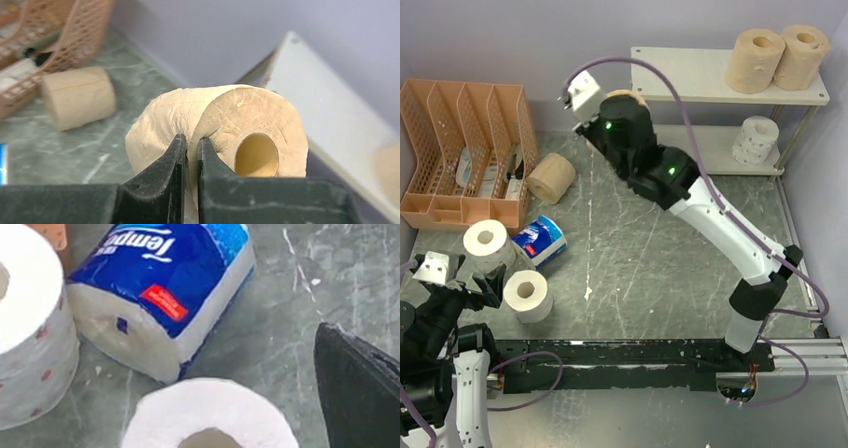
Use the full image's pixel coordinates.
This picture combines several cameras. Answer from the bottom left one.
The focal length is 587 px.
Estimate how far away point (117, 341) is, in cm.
42.6
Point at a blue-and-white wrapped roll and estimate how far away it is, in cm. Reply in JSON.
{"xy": [164, 274], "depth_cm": 39.2}
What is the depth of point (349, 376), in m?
0.13
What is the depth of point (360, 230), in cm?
55.6
